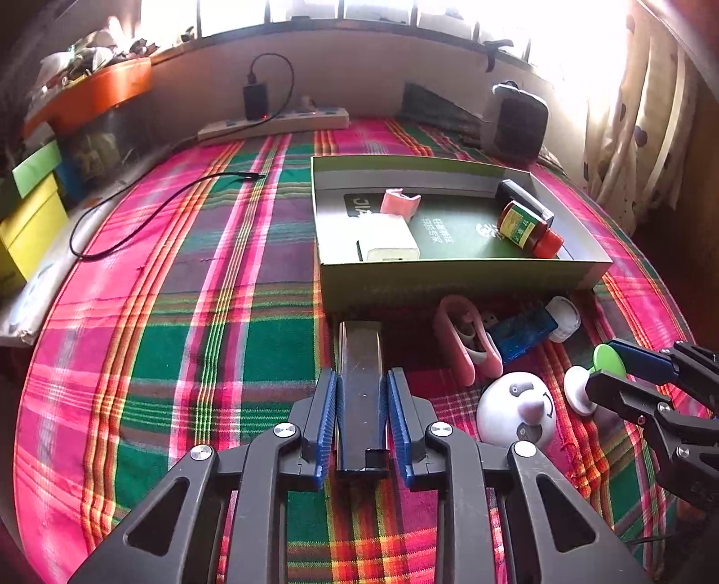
At what distance from the camera does the box at (x=450, y=274) appear in centimeters? 14cm.
I'm trying to figure out if the power strip at (x=274, y=124) or the dark flat bar at (x=360, y=355) is closer to the camera. Which? The dark flat bar.
Which one is more in the foreground, the plaid cloth at (x=202, y=337) or the bottle at (x=530, y=227)? The plaid cloth.
